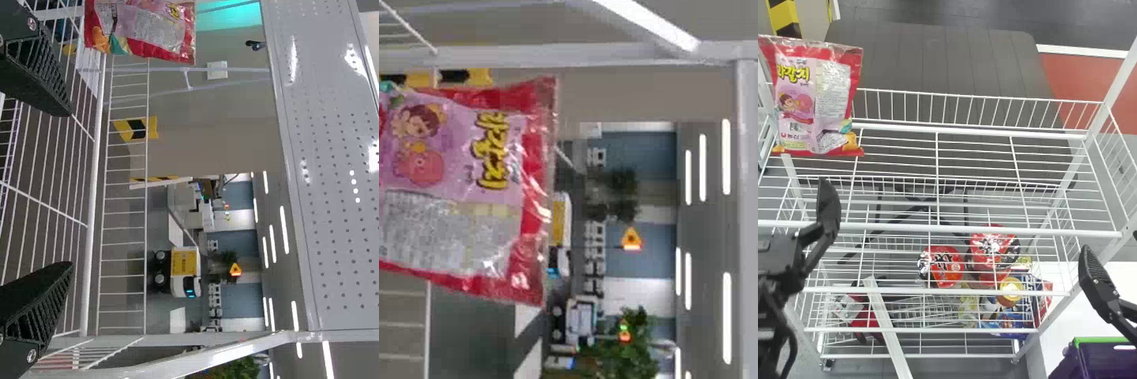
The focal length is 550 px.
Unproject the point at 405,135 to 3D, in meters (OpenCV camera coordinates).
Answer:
(-0.114, -0.038, 0.375)

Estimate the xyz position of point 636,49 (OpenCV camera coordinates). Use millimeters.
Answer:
(54, -111, 432)

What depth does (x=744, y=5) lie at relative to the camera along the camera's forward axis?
143.9cm

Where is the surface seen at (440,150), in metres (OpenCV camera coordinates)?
(-0.089, -0.027, 0.376)

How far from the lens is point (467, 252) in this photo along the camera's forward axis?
0.388m

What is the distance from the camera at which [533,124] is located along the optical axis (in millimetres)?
415

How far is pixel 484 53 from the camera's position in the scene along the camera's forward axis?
44.2 cm

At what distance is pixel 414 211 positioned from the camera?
367mm

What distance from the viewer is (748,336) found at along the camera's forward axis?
1.361 ft

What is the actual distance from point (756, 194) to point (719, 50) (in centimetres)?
11.6

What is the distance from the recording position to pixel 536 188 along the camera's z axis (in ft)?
1.353

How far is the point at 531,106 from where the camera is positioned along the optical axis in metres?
0.422

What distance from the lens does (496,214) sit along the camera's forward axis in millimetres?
390
